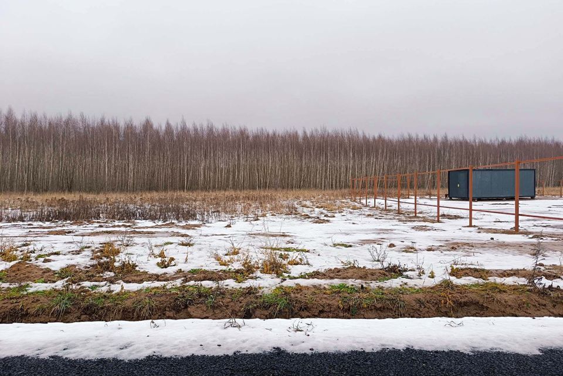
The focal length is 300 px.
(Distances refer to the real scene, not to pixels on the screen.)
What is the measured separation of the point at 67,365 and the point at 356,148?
1403 inches

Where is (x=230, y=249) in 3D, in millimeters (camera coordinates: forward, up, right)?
(5480, -1146, -951)

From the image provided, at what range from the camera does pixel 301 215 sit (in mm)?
11711

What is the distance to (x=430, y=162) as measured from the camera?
38.9 metres

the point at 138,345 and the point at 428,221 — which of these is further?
the point at 428,221

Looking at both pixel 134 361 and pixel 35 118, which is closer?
pixel 134 361

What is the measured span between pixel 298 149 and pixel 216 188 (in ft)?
34.5

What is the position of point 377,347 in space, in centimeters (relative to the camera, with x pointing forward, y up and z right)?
(218, -117, 71)

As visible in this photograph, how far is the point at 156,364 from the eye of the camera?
6.46ft

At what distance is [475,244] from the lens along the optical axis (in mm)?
5941

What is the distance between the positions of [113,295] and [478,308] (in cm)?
386

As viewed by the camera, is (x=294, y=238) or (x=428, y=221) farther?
(x=428, y=221)

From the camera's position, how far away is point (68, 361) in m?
2.00

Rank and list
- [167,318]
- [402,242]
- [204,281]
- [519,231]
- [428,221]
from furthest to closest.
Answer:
[428,221] > [519,231] > [402,242] > [204,281] > [167,318]

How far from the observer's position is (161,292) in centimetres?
328

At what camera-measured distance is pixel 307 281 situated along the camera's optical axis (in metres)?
3.77

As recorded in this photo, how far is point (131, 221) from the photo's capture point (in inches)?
397

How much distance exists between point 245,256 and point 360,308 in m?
2.41

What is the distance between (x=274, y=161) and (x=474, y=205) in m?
19.0

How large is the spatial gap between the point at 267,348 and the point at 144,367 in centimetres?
83

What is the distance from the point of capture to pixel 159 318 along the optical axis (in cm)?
282

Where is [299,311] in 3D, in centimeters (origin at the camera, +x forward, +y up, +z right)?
(291, -121, 18)

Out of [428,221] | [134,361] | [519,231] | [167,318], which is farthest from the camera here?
[428,221]
